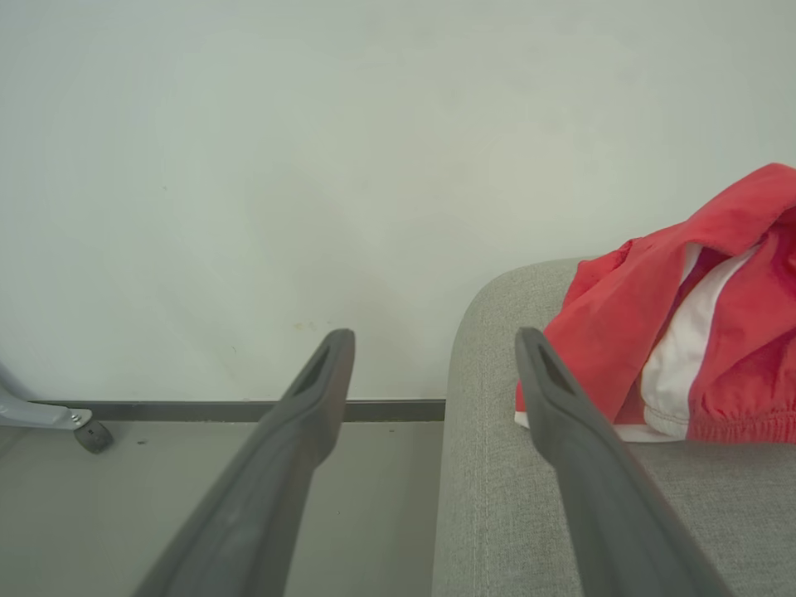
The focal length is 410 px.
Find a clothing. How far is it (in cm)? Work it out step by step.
Pixel: (732, 334)
Edge pixels: (758, 441), (792, 169)
Size in the image = √((792 - 758)² + (441 - 169)²) = 274 px
Real size ≈ 11.6 cm
Depth = focal length · real size / size in the image = 410 · 11.6 / 274 = 17.4 cm
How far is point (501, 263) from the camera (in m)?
0.500
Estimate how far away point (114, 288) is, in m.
0.576
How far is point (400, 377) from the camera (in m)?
0.634
